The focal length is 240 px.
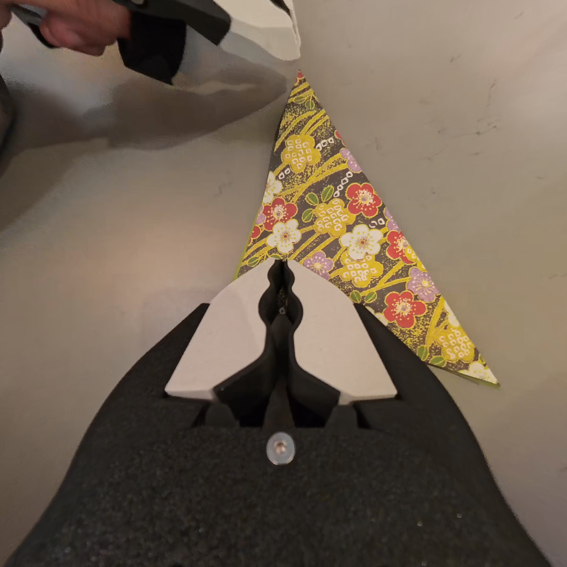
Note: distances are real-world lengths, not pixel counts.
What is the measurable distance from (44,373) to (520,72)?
0.36 meters

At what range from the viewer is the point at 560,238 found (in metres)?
0.14

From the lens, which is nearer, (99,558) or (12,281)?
(99,558)

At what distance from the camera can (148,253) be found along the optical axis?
15.3 cm

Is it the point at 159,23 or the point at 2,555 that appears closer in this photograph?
the point at 159,23

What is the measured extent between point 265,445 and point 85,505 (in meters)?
0.03

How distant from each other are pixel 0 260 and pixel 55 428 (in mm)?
115

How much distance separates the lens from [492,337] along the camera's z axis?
0.436 ft

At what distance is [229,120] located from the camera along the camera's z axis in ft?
0.54

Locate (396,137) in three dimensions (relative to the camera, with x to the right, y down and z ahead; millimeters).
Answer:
(74, -95, 155)

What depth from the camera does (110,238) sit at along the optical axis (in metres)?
0.15

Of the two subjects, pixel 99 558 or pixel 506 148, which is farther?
pixel 506 148

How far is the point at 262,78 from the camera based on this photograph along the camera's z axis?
167mm

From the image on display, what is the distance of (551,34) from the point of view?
0.16 meters

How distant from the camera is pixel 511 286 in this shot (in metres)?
0.14

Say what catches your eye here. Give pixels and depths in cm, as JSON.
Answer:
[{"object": "grey table", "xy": [122, 245], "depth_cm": 15.4}, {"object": "paper", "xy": [334, 221], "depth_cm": 14.5}]

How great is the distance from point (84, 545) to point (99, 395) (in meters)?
0.13

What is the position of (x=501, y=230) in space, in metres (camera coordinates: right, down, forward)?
(0.130, -0.031, 0.141)
